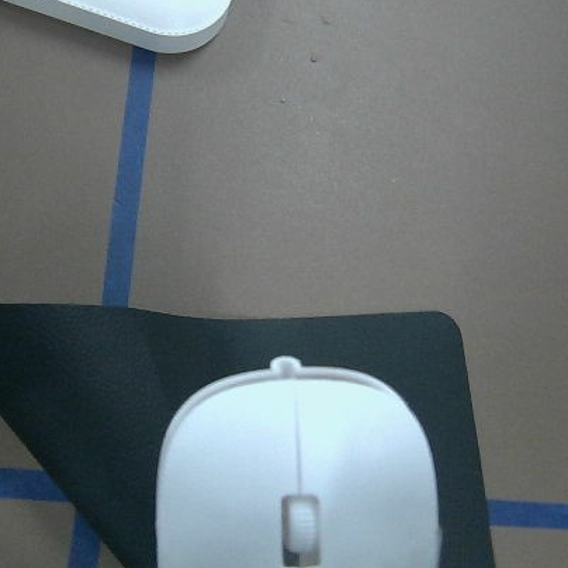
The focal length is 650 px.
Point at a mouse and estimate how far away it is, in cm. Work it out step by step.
Location: (297, 482)
Opposite edges: (158, 472), (433, 472)
Apparent size = 433 - 158 = 275 px
True size ≈ 5.7 cm
Distance from the camera = focal length × true size / apparent size = 650 × 5.7 / 275 = 13.5 cm
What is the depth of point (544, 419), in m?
0.28
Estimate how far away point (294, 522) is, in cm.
12.6
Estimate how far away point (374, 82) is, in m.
0.30
